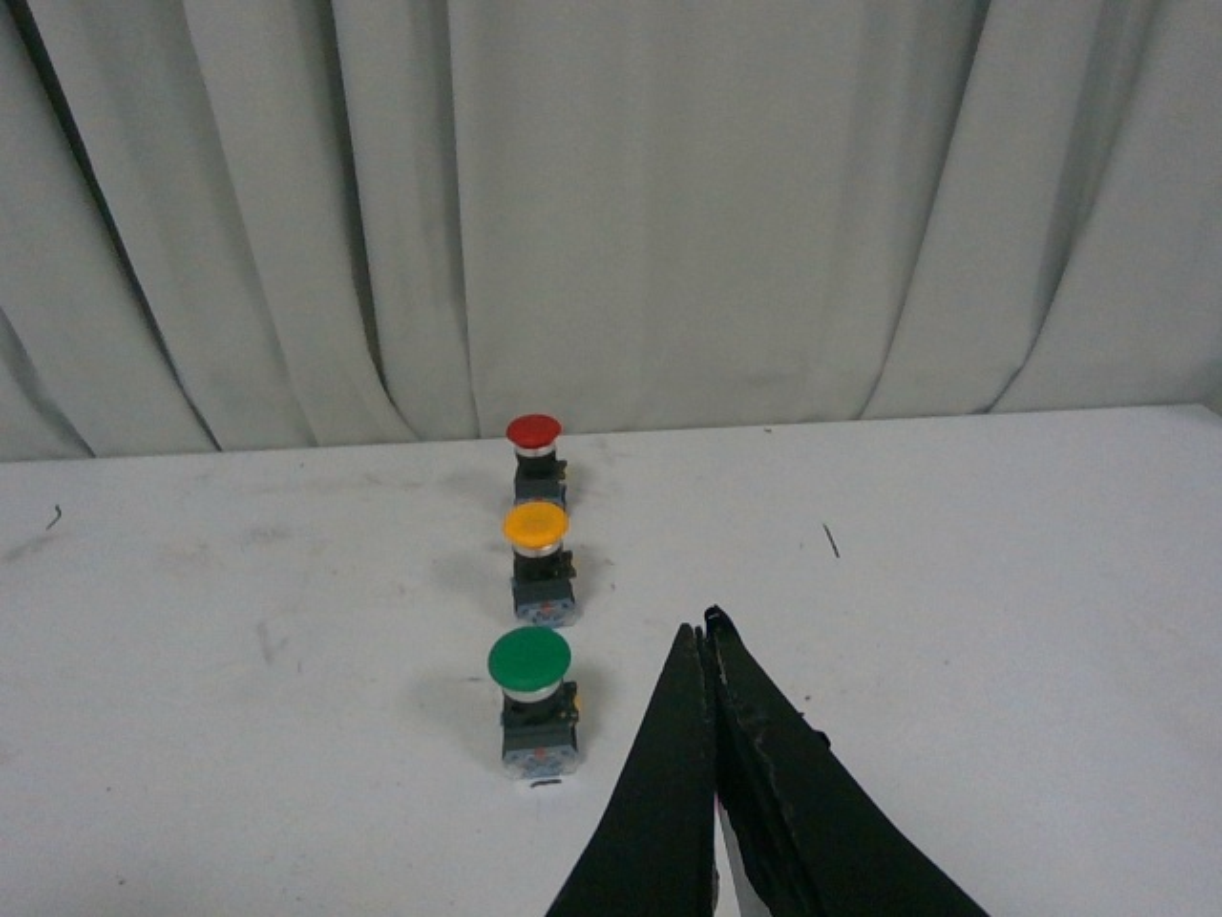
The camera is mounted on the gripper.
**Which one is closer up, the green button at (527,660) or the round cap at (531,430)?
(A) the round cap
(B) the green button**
B

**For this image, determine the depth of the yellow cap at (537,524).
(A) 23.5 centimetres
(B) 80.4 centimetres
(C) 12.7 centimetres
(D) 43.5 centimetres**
D

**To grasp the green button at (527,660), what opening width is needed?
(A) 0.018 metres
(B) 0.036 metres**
B

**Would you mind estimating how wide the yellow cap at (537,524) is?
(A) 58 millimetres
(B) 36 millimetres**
B

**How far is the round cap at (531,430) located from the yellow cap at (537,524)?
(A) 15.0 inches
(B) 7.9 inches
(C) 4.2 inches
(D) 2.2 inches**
C

